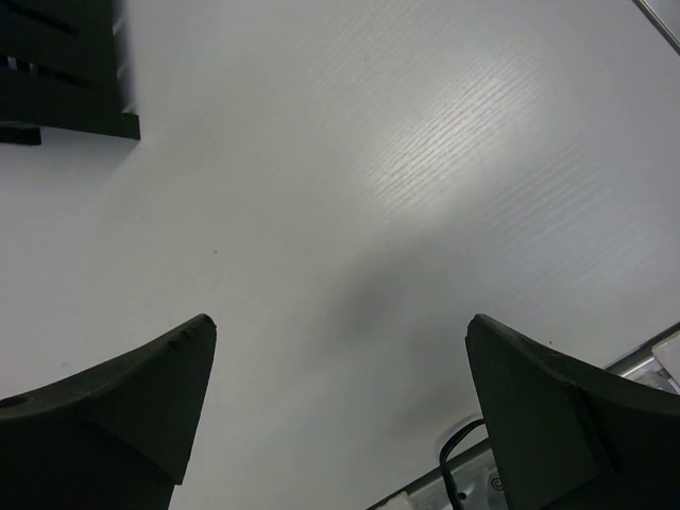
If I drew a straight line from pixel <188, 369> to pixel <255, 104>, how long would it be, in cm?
Approx. 23.1 centimetres.
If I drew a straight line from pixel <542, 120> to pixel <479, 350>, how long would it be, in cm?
Approx. 18.9 centimetres.
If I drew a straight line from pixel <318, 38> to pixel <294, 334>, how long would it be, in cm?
Approx. 21.4 centimetres.
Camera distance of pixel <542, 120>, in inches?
Approx. 10.2 inches.
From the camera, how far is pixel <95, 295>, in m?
Approx. 0.364 metres.
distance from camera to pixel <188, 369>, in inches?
Approx. 4.8 inches.
